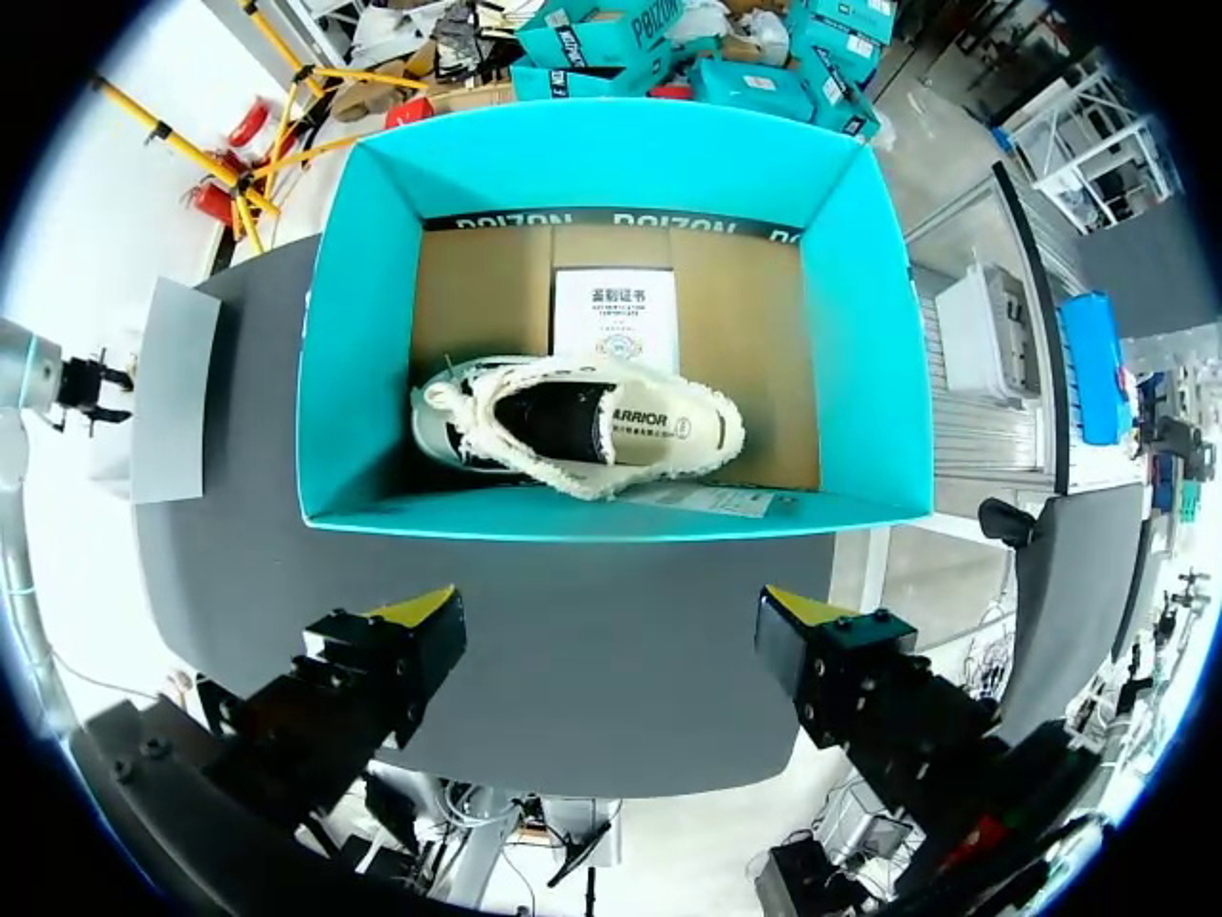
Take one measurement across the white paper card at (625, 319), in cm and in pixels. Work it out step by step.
True span ≈ 11.0 cm
Opposite edges: (554, 319), (676, 319)
Span in the image = 676 − 554 = 122 px
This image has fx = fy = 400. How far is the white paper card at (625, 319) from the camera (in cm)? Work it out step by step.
Distance from the camera = focal length × true span ÷ span in the image = 400 × 11.0 ÷ 122 = 36.1 cm
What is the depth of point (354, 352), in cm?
24.6
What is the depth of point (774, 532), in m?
0.193
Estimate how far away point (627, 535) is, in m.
0.192
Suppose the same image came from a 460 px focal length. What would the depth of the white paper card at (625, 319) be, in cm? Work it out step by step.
Distance from the camera = focal length × true span ÷ span in the image = 460 × 11.0 ÷ 122 = 41.5 cm
